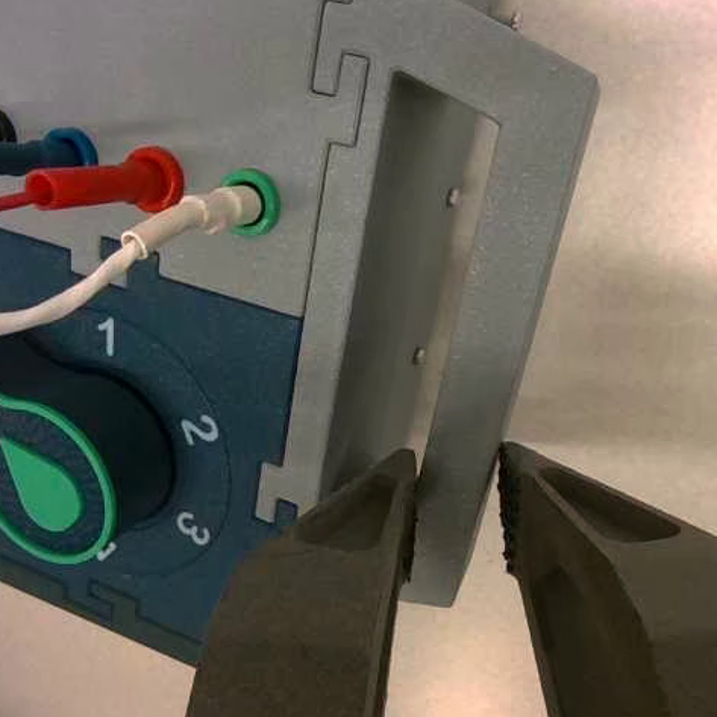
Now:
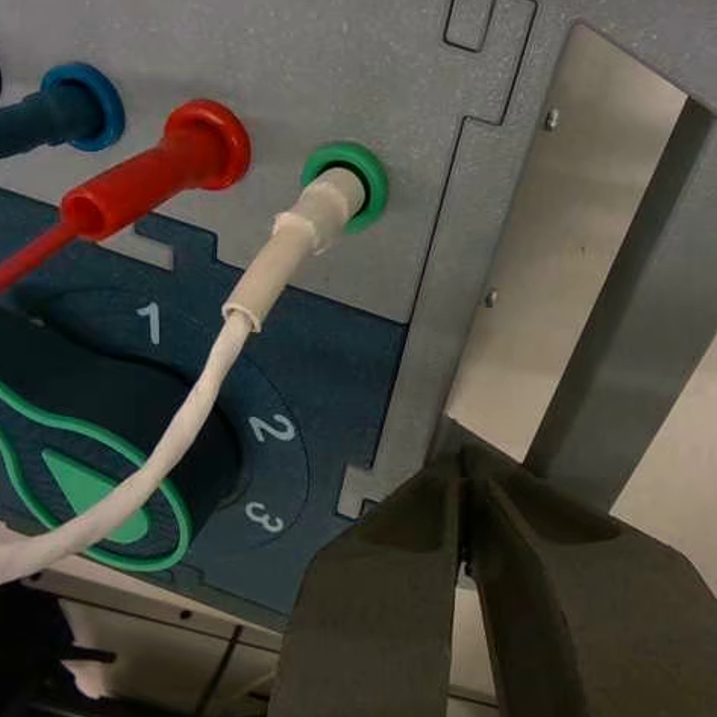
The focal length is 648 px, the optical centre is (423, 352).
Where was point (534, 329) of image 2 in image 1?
hidden
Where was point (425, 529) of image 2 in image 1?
on the gripper
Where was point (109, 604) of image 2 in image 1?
out of view
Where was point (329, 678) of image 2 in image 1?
on the gripper
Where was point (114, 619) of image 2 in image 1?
out of view
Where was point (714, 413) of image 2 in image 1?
hidden
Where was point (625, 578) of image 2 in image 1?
on the gripper
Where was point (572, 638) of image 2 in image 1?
on the gripper
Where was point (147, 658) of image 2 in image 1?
out of view
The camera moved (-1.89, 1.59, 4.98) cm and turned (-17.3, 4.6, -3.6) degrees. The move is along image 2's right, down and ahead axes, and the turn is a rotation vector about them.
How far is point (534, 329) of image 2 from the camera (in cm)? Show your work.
Same point in image 1: hidden, so can't triangulate
Estimated depth ≈ 20.9 cm
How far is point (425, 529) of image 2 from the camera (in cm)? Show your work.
Same point in image 1: it moves with the camera, so can't triangulate
Estimated depth ≈ 9.3 cm
